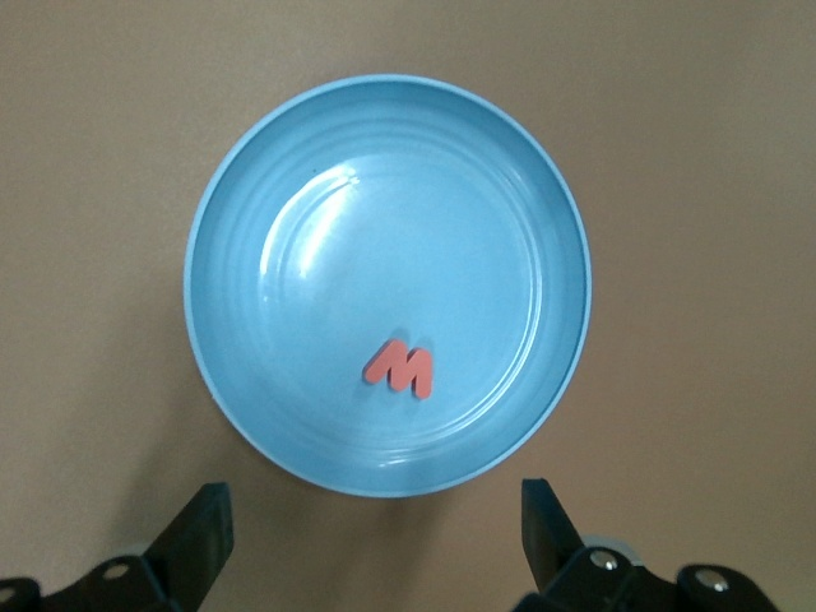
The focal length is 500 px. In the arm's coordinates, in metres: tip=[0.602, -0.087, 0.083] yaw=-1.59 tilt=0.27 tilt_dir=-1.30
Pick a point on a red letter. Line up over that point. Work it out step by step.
Red letter: at (406, 369)
Spot straight below the gripper: (343, 422)
Error right in the picture ≈ 0.031 m
Error up in the picture ≈ 0.026 m
Picture right, in the arm's axes = (cos(yaw), sin(yaw)) = (cos(-1.59), sin(-1.59)) = (-0.019, -1.000)
Picture up, in the arm's axes = (-sin(yaw), cos(yaw)) = (1.000, -0.019)
Move = error right · picture right + error up · picture up = 0.031 · (-0.019, -1.000) + 0.026 · (1.000, -0.019) = (0.025, -0.031) m
Goal = tip + move = (0.602, -0.087) + (0.025, -0.031) = (0.627, -0.118) m
Length of the move = √(0.025² + (-0.031)²) = 0.040 m
Lined up already (within 0.02 m)? 0.040 ≥ 0.02, so no
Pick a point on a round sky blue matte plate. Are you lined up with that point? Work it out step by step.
Round sky blue matte plate: at (386, 209)
Spot straight below the gripper: (343, 422)
Error right in the picture ≈ 0.024 m
Error up in the picture ≈ 0.106 m
Picture right, in the arm's axes = (cos(yaw), sin(yaw)) = (cos(-1.59), sin(-1.59)) = (-0.019, -1.000)
Picture up, in the arm's axes = (-sin(yaw), cos(yaw)) = (1.000, -0.019)
Move = error right · picture right + error up · picture up = 0.024 · (-0.019, -1.000) + 0.106 · (1.000, -0.019) = (0.106, -0.026) m
Goal = tip + move = (0.602, -0.087) + (0.106, -0.026) = (0.708, -0.113) m
Length of the move = √(0.106² + (-0.026)²) = 0.109 m
Lined up (within 0.02 m)? 0.109 ≥ 0.02, so no
